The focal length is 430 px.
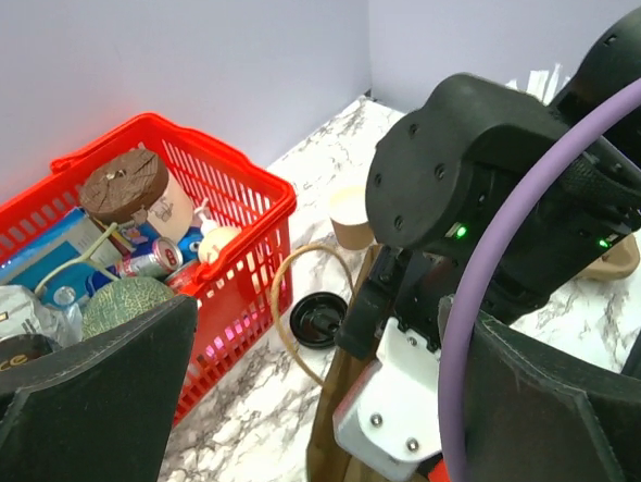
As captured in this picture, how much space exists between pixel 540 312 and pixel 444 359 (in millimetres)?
589

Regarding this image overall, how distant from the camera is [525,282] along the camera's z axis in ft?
0.689

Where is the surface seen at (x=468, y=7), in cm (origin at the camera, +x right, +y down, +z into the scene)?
(27.0, -42.5, 76.9)

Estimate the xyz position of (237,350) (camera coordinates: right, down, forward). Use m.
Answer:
(-0.119, 0.158, 0.612)

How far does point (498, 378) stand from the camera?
0.094 meters

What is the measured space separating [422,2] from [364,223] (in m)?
0.484

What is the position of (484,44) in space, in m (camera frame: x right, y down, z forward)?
(0.308, -0.369, 0.793)

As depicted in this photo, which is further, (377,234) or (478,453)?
(377,234)

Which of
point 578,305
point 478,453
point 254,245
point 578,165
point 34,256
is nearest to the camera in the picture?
point 478,453

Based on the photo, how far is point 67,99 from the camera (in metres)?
0.573

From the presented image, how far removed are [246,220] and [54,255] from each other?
262 millimetres

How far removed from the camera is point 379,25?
92.6 cm

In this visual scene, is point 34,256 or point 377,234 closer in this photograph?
point 377,234

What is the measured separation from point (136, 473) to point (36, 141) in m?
0.596

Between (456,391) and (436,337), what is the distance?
12.7 centimetres

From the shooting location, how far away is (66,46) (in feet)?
1.788

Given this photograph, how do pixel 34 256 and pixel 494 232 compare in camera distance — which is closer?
pixel 494 232

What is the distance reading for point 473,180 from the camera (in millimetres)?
153

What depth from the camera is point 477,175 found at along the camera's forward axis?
0.154 meters

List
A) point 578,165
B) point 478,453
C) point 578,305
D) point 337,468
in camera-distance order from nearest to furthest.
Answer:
point 478,453, point 578,165, point 337,468, point 578,305

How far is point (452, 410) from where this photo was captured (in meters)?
0.116

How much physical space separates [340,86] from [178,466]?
31.67 inches

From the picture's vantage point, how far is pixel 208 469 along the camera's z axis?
0.541 metres
